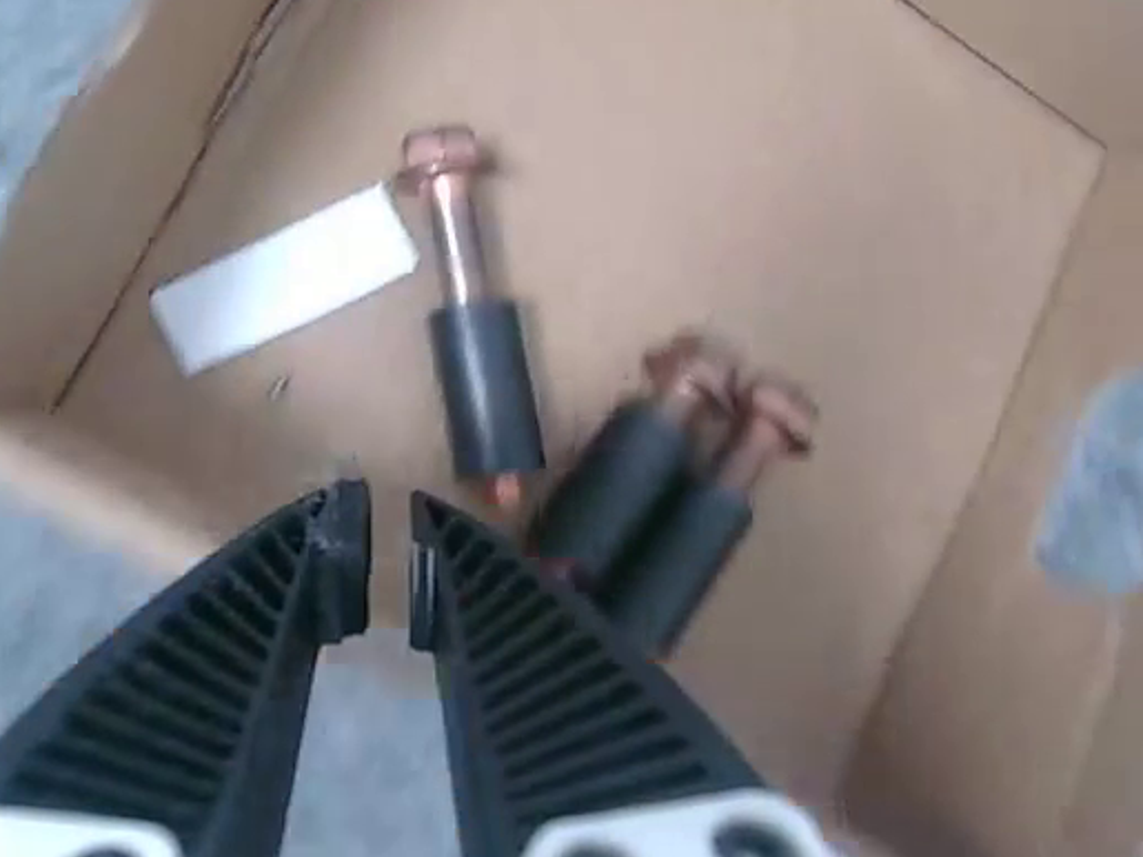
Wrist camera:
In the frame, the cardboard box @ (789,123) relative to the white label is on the right.
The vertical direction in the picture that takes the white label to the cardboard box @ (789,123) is up.
